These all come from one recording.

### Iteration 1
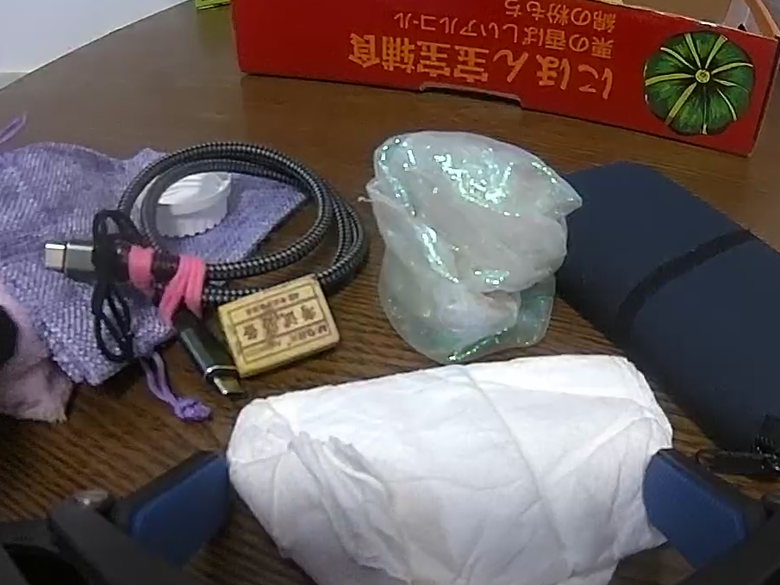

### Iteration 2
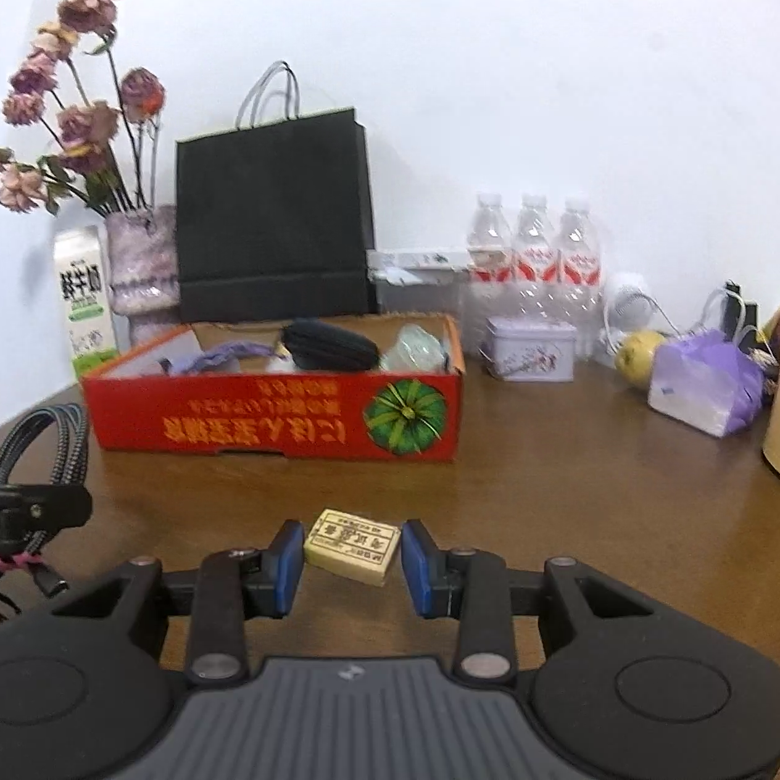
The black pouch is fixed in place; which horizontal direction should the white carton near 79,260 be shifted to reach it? Right.
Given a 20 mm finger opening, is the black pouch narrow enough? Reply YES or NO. NO.
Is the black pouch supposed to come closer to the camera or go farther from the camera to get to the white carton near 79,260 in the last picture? Farther.
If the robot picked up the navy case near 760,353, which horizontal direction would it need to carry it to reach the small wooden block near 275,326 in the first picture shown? Left.
